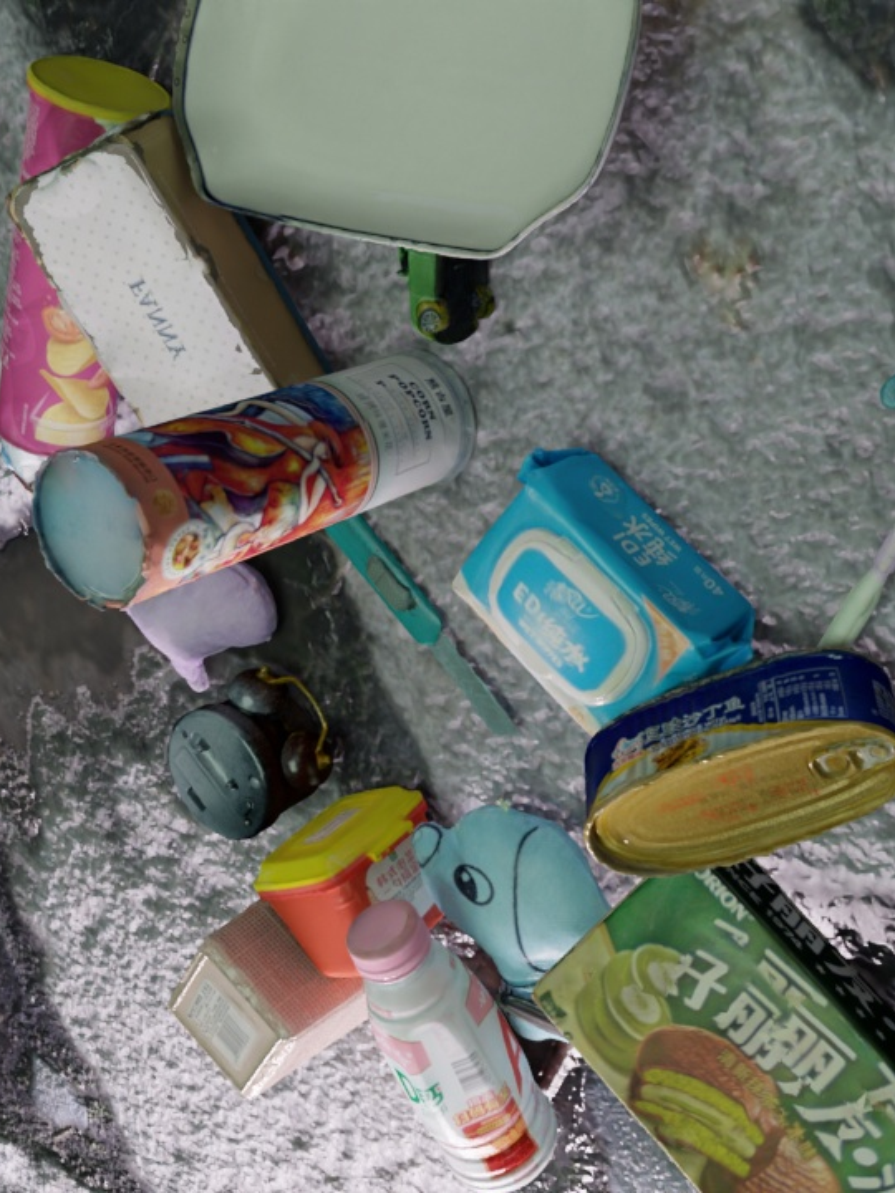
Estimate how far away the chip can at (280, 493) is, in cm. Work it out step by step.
Edge pixels: (40, 546), (476, 412)
True span across the view ≈ 20.7 cm
Span in the image = √((476 - 40)² + (546 - 412)²) = 456 px
Focal length ≈ 1520 px
Distance from the camera = focal length × true span / span in the image = 1520 × 20.7 / 456 = 69.0 cm
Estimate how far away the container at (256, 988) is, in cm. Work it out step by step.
Edge pixels: (212, 933), (314, 1055)
True span across the view ≈ 9.4 cm
Span in the image = √((314 - 212)² + (1055 - 933)²) = 159 px
Distance from the camera = focal length × true span / span in the image = 1520 × 9.4 / 159 = 89.9 cm
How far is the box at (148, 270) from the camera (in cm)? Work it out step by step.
Edge pixels: (94, 142), (241, 399)
True span across the view ≈ 14.9 cm
Span in the image = √((241 - 94)² + (399 - 142)²) = 296 px
Distance from the camera = focal length × true span / span in the image = 1520 × 14.9 / 296 = 76.5 cm
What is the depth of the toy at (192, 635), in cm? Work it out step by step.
Edge pixels: (159, 652), (258, 571)
True span across the view ≈ 7.5 cm
Span in the image = √((258 - 159)² + (652 - 571)²) = 128 px
Distance from the camera = focal length × true span / span in the image = 1520 × 7.5 / 128 = 89.1 cm
